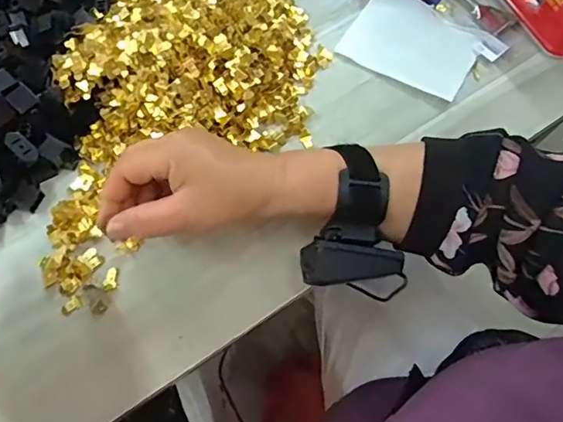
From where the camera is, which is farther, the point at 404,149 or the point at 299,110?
the point at 299,110

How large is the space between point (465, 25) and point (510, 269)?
0.805 feet

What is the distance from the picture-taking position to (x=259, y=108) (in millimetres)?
421

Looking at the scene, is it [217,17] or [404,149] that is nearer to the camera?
[404,149]

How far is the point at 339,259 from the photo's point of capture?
1.150ft

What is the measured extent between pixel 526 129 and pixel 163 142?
0.305m

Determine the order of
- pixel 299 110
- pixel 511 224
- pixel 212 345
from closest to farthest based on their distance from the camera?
pixel 511 224 < pixel 212 345 < pixel 299 110

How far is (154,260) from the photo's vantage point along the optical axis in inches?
14.99

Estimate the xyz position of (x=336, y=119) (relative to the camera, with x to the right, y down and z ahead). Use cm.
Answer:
(4.7, -8.3, 43.3)

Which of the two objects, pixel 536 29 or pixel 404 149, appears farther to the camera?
pixel 536 29

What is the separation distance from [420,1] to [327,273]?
280mm

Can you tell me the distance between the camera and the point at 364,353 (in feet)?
1.732

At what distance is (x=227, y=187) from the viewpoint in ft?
1.054

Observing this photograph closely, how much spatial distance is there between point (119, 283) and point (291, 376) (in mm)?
717

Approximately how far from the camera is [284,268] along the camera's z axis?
38.3 cm

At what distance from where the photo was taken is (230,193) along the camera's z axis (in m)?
0.322

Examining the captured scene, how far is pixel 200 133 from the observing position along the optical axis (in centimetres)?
33.1

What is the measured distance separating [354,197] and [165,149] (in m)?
0.130

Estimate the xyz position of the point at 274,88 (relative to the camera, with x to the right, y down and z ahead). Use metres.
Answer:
(-0.007, -0.111, 0.428)

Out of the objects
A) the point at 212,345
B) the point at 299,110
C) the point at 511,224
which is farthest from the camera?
the point at 299,110

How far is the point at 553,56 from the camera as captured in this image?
1.440 ft

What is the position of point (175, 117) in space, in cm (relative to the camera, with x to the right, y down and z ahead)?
(-8.8, -7.8, 39.6)

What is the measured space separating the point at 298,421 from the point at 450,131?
2.454 ft
